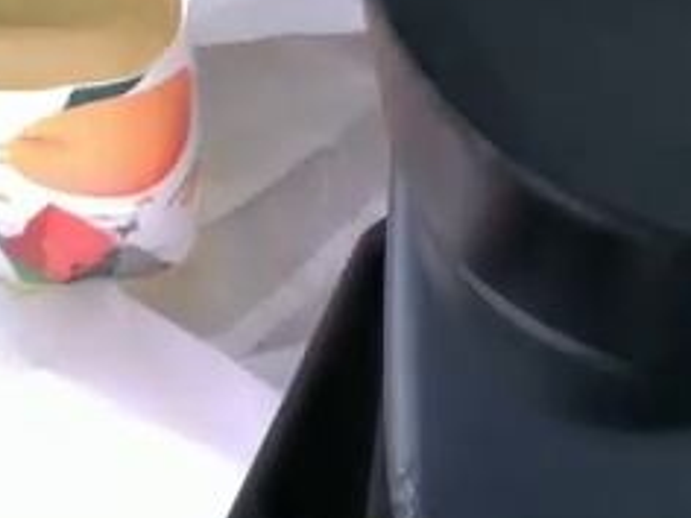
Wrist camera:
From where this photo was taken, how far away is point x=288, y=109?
I'd estimate 30.8 cm.
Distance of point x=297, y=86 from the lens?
Its depth is about 31.0 cm.
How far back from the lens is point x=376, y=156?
Close to 30.8 cm.
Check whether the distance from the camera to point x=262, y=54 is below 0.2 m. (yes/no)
No
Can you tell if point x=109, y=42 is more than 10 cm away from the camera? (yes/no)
Yes
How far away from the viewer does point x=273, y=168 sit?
Estimated at 30.3 cm.
